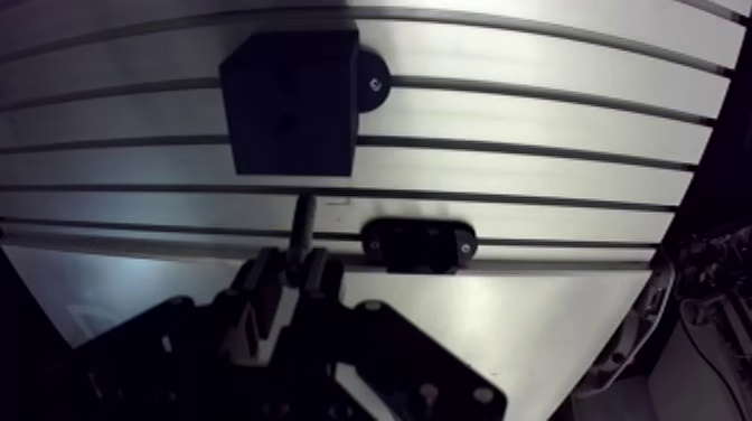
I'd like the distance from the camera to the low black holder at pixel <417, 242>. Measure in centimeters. About 37 centimeters.
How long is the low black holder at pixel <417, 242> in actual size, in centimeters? Probably 10 centimeters.
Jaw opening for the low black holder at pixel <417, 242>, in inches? roughly 2 inches
